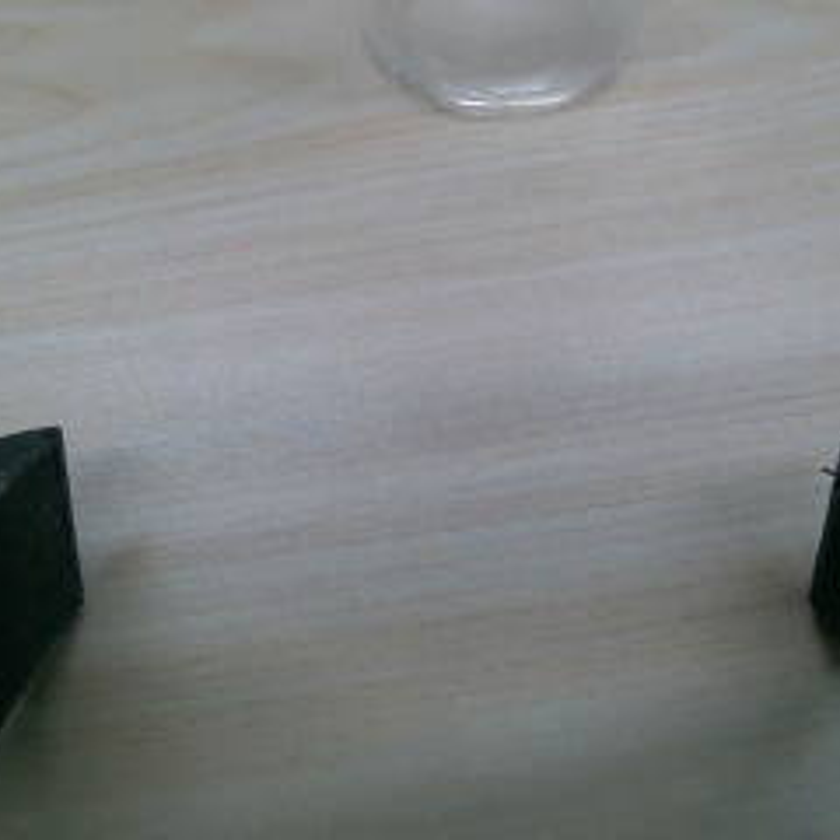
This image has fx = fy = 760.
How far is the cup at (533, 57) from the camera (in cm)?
14.0
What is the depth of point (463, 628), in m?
0.095
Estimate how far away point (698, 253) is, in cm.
12.0
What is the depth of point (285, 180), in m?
0.128
